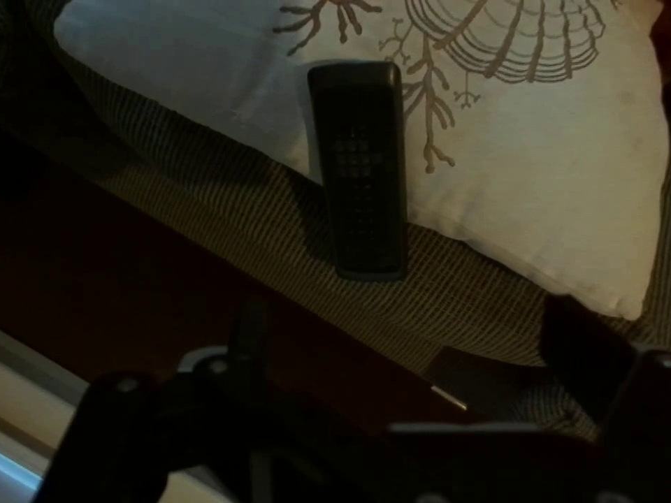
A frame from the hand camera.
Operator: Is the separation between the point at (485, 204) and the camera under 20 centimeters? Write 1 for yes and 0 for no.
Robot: 0
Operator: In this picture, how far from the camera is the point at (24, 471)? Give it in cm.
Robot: Approximately 48.8 centimeters.
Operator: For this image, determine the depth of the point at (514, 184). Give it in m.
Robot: Roughly 0.337 meters.
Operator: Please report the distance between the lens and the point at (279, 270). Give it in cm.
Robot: It's about 47.6 centimeters away.
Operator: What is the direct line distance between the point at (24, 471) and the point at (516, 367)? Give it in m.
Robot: Straight line: 0.495 meters.
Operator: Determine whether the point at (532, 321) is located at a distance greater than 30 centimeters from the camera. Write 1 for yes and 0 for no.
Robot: 1
